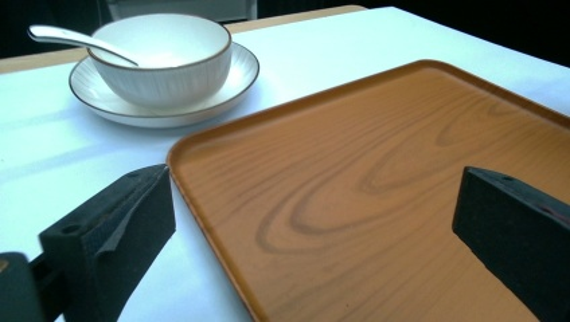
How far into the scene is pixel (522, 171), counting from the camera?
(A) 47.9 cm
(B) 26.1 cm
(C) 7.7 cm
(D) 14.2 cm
B
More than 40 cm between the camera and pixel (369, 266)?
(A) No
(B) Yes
A
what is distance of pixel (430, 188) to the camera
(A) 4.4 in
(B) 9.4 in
B
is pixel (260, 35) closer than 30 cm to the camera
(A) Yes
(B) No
B
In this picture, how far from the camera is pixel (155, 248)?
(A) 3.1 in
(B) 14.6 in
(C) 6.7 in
A
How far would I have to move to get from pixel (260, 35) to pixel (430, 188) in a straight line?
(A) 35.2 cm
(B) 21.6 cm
A
